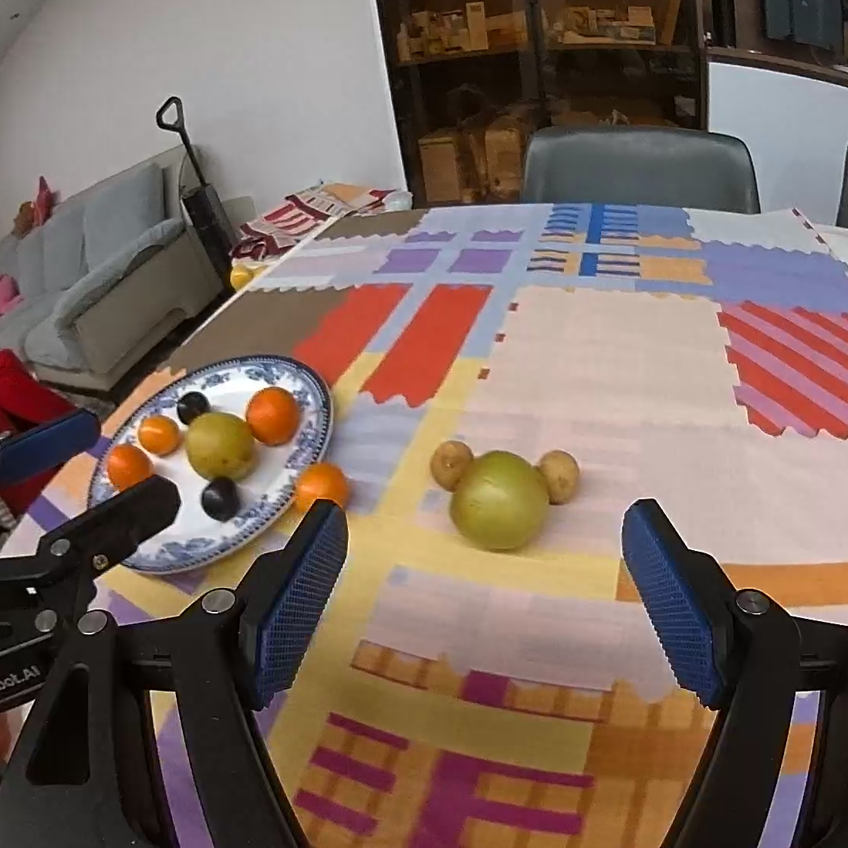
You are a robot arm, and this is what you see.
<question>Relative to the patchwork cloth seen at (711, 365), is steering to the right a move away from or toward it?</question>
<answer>toward</answer>
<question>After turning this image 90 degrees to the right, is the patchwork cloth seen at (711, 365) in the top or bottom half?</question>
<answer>bottom</answer>
